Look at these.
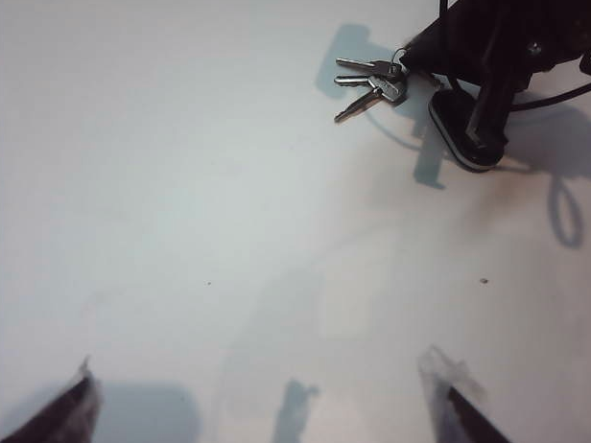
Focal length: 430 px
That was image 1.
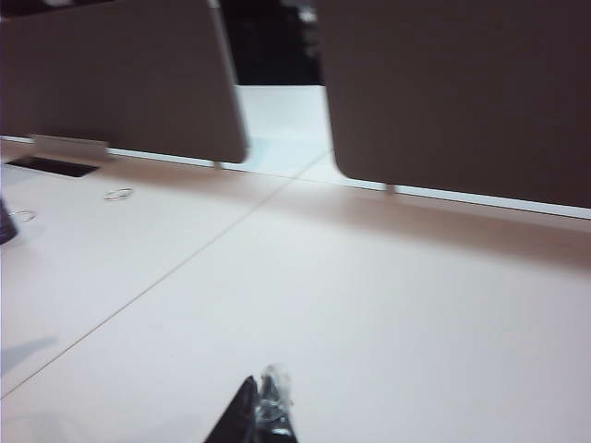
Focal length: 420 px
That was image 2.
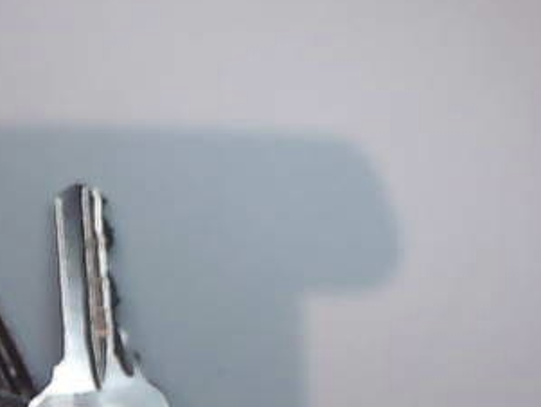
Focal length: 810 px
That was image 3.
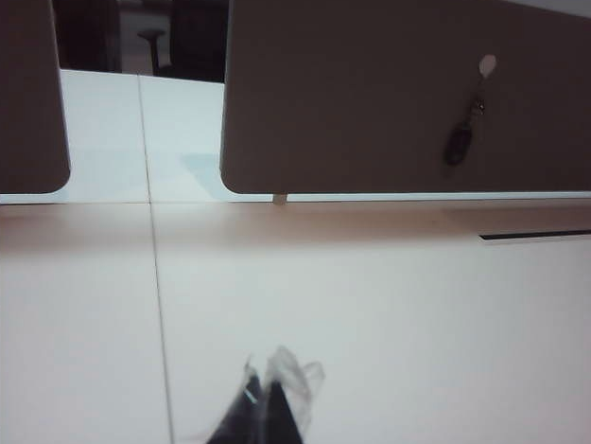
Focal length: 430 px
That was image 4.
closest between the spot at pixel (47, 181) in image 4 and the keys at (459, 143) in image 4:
the spot at pixel (47, 181) in image 4
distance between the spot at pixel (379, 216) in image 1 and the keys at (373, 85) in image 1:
11 centimetres
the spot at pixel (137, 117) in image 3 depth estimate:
12 centimetres
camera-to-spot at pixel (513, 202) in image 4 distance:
86 centimetres
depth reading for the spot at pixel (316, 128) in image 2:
108 centimetres
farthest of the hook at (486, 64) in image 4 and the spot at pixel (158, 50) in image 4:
the spot at pixel (158, 50) in image 4
